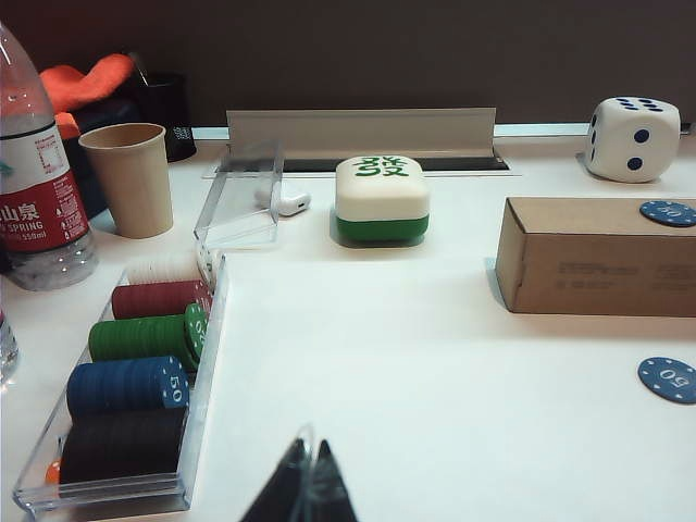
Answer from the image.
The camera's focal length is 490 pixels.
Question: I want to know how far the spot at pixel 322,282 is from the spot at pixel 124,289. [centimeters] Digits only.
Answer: 15.0

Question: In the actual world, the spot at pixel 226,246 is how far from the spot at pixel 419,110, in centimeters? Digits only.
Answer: 35.5

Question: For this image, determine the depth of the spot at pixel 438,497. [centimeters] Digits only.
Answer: 24.4

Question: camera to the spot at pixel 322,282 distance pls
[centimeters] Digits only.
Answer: 41.2

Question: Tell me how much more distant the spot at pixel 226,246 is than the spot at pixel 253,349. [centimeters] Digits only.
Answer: 12.6

